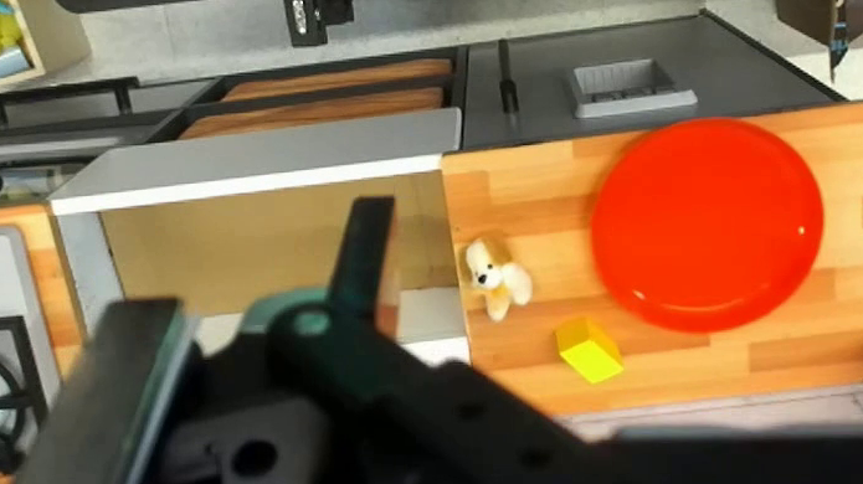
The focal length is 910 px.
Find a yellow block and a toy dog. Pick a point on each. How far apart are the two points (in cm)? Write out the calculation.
Yellow block: pixel (587, 351), depth ~ 71.4 cm
Toy dog: pixel (497, 276), depth ~ 70.8 cm
Gap across the image ~ 9.3 cm
Depth gap = 71.4 - 70.8 = 0.6 cm
Distance = sqrt(gap across the image**2 + depth gap**2) = sqrt(9.3**2 + 0.6**2) = 9.3 cm
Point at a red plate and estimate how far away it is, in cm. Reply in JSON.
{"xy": [708, 227], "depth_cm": 71.5}
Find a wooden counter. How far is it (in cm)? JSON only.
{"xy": [853, 140], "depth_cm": 70.7}
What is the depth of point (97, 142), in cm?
100.6
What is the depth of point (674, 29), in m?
1.155
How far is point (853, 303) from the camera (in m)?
0.742
